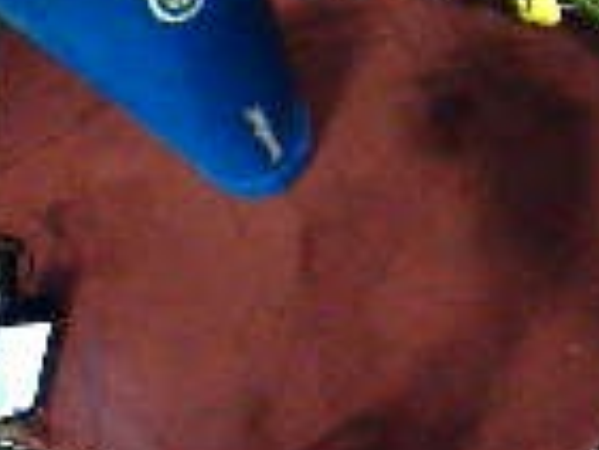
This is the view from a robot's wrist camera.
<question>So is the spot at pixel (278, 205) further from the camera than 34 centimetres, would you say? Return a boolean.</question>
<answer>false</answer>
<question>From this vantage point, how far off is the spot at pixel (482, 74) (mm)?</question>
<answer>232 millimetres</answer>
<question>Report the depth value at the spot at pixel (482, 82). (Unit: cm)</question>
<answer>23.2 centimetres</answer>
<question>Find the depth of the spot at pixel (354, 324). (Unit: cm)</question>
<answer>23.5 centimetres</answer>
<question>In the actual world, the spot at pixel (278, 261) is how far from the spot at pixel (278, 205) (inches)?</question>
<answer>1.7 inches</answer>
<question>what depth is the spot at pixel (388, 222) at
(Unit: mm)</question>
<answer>239 millimetres</answer>
